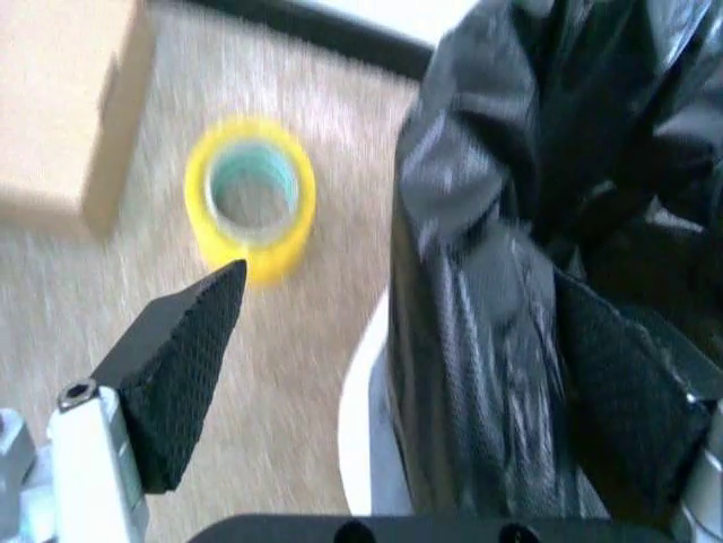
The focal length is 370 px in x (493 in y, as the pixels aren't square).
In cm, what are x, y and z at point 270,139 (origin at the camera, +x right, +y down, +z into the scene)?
(-8.8, -10.1, 36.7)

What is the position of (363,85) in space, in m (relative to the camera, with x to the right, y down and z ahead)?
(0.006, -0.185, 0.477)

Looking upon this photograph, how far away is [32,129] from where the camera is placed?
0.939ft

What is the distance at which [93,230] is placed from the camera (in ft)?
1.013

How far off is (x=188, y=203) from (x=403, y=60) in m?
0.303

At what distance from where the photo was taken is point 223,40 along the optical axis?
43.8 centimetres

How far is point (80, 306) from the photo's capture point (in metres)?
0.308

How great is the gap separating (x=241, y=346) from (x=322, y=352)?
7.6 centimetres

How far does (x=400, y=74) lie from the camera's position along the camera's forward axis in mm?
484

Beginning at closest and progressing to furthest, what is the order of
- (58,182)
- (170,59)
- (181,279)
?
(58,182) < (181,279) < (170,59)

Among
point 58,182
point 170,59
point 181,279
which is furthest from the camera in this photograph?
point 170,59

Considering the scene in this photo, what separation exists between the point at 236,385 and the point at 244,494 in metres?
0.068

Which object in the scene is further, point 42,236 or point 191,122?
point 191,122

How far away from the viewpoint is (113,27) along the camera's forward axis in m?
0.335

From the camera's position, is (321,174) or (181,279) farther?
(321,174)

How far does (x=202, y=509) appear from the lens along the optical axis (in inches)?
11.35

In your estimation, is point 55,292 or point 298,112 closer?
point 55,292

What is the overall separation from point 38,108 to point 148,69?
0.394 feet

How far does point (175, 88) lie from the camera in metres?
0.400

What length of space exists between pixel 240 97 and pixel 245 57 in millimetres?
48

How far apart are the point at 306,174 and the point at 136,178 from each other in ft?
0.548

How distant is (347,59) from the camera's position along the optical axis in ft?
1.551

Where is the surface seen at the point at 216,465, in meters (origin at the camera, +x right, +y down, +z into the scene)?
(-0.117, 0.118, 0.300)
